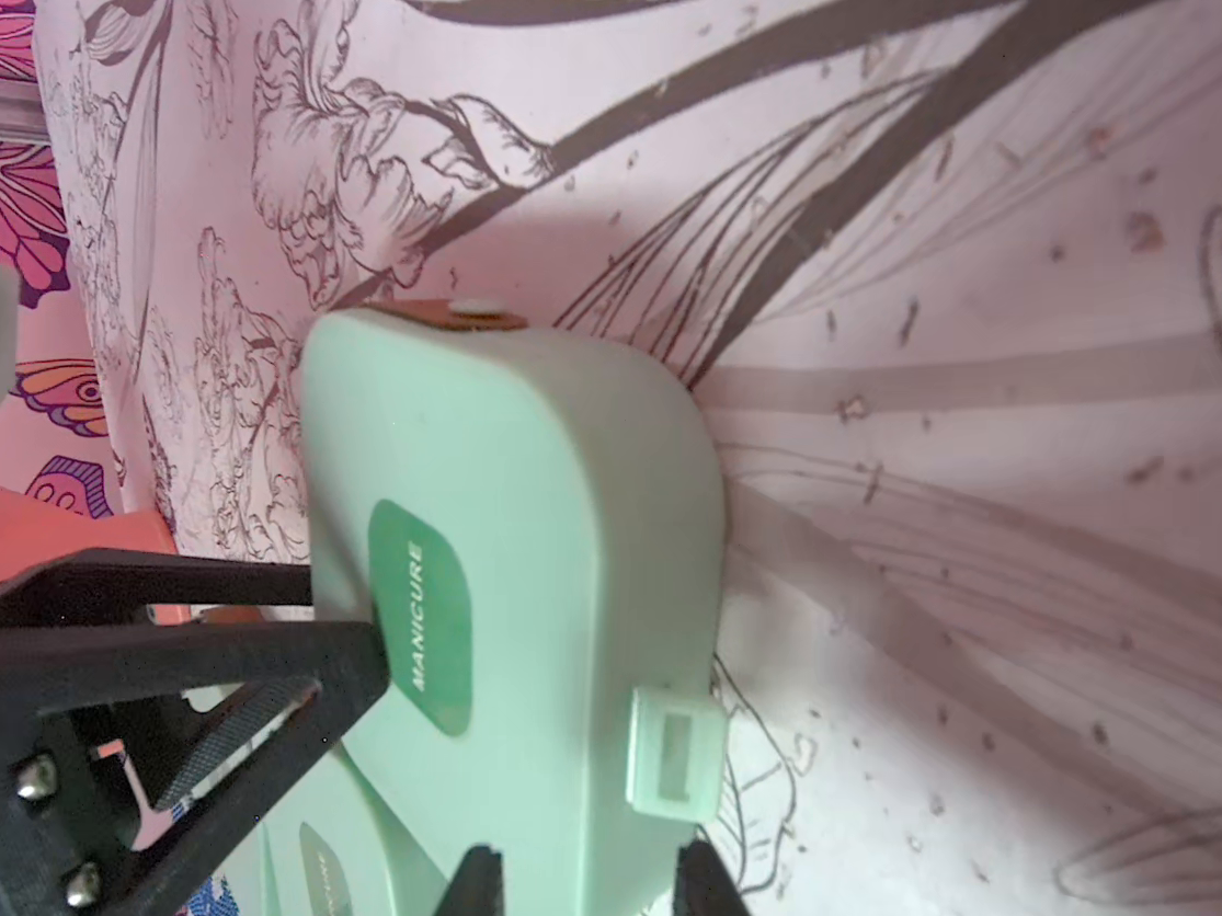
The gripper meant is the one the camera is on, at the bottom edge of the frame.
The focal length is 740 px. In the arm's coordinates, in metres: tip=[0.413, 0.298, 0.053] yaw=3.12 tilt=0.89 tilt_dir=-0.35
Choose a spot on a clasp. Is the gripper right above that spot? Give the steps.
Clasp: at (671, 747)
Where the gripper would land: (735, 796)
Error right in the image ≈ -0.007 m
Error up in the image ≈ 0.007 m
Image right, in the arm's axes = (cos(yaw), sin(yaw)) = (cos(3.12), sin(3.12)) = (-1.000, 0.022)
Image up, in the arm's axes = (-sin(yaw), cos(yaw)) = (-0.022, -1.000)
Move = error right * image right + error up * image up = -0.007 * (-1.000, 0.022) + 0.007 * (-0.022, -1.000) = (0.007, -0.007) m
New position = tip + move = (0.413, 0.298) + (0.007, -0.007) = (0.420, 0.291) m
Length of the move = sqrt(0.007^2 + (-0.007)^2) = 0.010 m
Lined up (within 0.02 m)? 0.010 < 0.02, so yes
